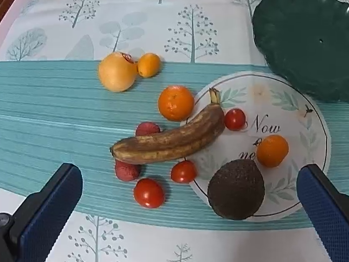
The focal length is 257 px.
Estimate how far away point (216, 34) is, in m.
0.407
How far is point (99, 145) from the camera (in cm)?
32.3
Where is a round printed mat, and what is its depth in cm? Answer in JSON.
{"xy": [297, 99], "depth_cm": 34.2}
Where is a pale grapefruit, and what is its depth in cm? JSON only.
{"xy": [117, 72], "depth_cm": 32.9}
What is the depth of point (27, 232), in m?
0.063
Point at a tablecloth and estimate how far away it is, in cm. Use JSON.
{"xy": [21, 120], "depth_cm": 34.7}
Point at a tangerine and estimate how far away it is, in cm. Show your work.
Pixel: (176, 102)
Opposite edges: (157, 103), (194, 103)
Size in the image = 194 - 157 = 37 px
Actual size: about 4.5 cm
Depth = focal length * actual size / size in the image = 257 * 4.5 / 37 = 31.3 cm
